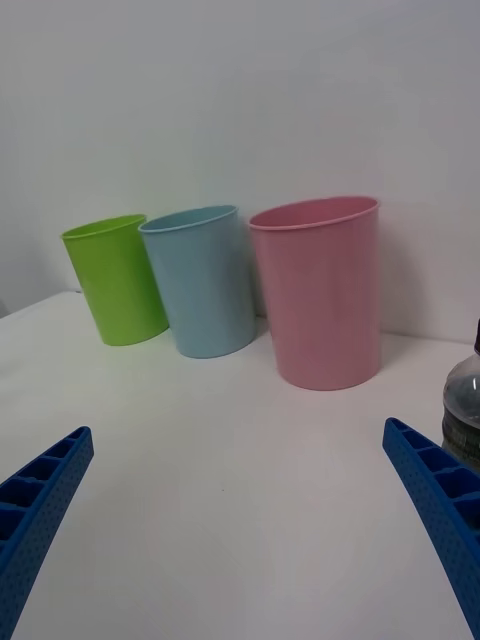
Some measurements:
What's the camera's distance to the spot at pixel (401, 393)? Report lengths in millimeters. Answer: Estimated at 488 mm.
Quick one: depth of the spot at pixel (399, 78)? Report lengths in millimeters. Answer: The depth is 467 mm.
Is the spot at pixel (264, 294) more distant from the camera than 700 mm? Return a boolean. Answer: false
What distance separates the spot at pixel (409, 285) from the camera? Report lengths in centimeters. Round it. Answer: 57 cm, roughly.
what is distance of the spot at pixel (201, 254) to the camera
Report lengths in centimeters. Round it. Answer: Roughly 59 cm from the viewpoint.
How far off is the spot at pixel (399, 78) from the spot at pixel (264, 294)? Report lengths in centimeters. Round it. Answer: 31 cm or so.
